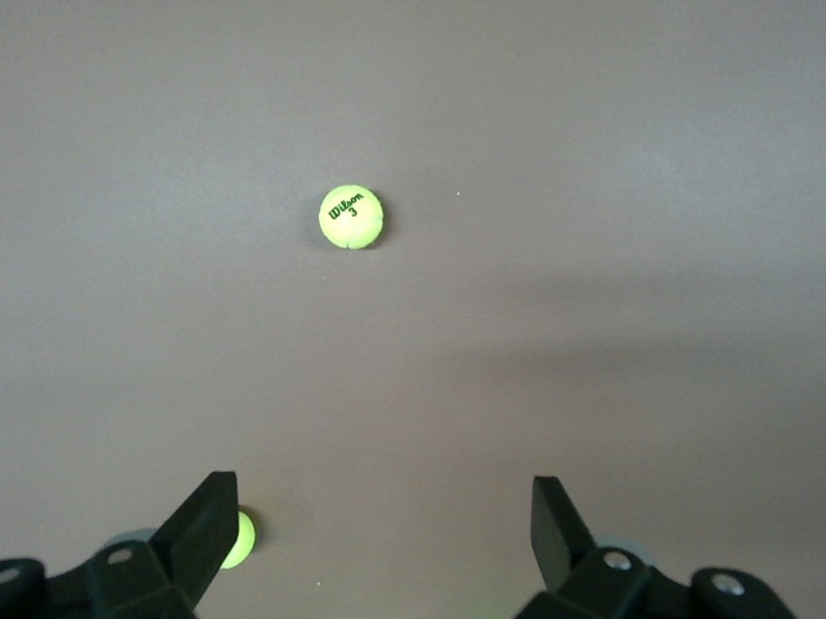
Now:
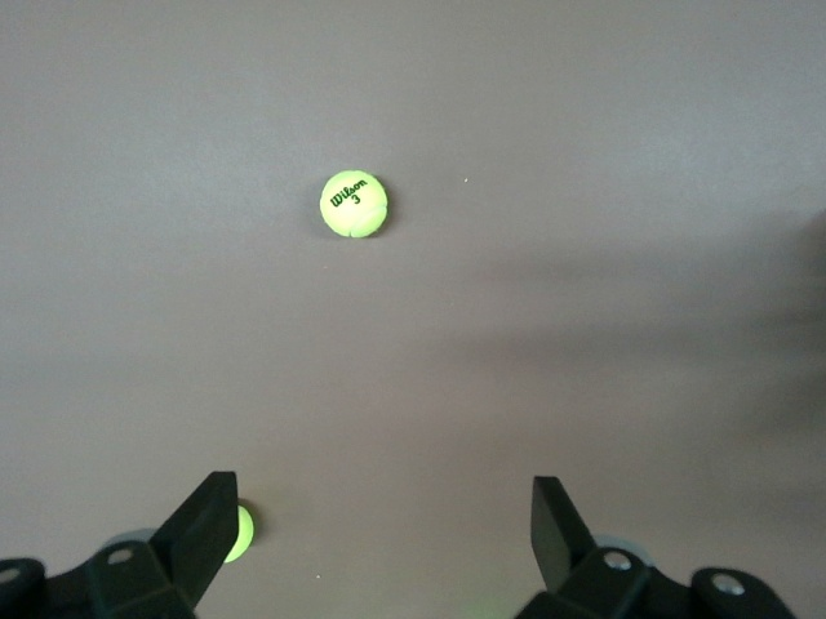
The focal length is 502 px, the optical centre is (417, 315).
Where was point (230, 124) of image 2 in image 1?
[233, 142]
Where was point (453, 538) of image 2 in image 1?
[451, 543]
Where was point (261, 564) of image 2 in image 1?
[262, 570]
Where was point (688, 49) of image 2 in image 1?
[667, 68]
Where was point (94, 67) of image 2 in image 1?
[105, 91]
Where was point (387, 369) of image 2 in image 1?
[385, 376]
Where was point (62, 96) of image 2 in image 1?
[74, 117]
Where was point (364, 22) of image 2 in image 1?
[360, 46]
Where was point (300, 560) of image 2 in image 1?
[300, 566]
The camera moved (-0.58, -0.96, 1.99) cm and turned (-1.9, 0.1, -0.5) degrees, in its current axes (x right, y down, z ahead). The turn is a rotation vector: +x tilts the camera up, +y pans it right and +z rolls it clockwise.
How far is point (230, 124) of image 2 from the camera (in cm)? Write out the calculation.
In image 1: (233, 142)
Lens distortion: small
Corrected for the turn = (233, 142) rotated by (1.9, -0.1, 0.5) degrees = (231, 121)
Shift in y = 121 - 124 = -3 px, too small to triangulate
Estimated depth ≈ 53.5 cm
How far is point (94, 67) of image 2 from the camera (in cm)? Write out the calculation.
In image 1: (105, 91)
Lens distortion: small
Corrected for the turn = (105, 91) rotated by (1.9, -0.1, 0.5) degrees = (101, 68)
Shift in x = 101 - 94 = 7 px, too small to triangulate
Estimated depth ≈ 52.4 cm
